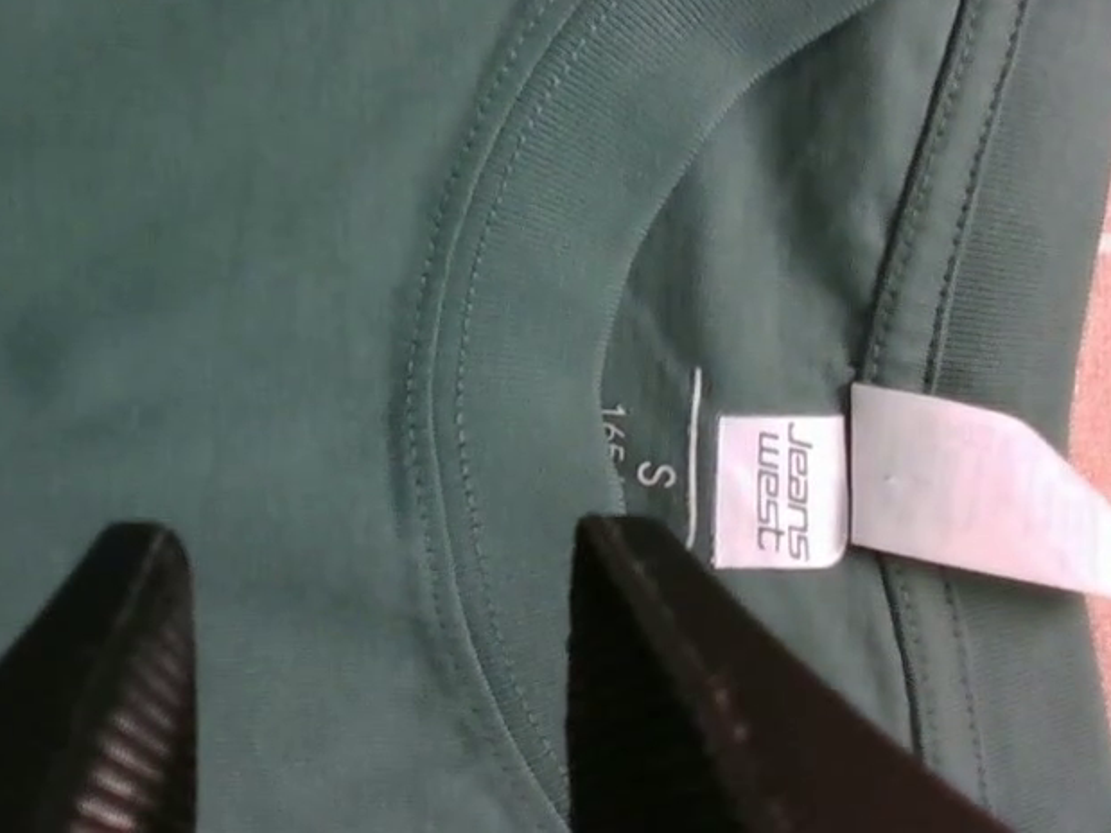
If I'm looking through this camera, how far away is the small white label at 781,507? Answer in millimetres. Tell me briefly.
The z-distance from the camera to the small white label at 781,507 is 215 millimetres.
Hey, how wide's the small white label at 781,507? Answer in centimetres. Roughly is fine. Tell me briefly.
To grasp the small white label at 781,507, the gripper must open about 2 centimetres.
